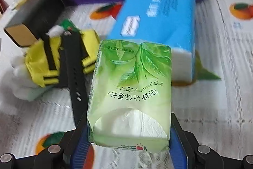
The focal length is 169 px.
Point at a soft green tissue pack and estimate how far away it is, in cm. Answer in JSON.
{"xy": [131, 92], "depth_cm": 11.0}
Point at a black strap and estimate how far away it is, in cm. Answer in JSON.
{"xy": [73, 76], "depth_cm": 19.7}
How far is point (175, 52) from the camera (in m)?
0.15
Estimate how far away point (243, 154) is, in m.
0.12
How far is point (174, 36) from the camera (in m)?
0.15
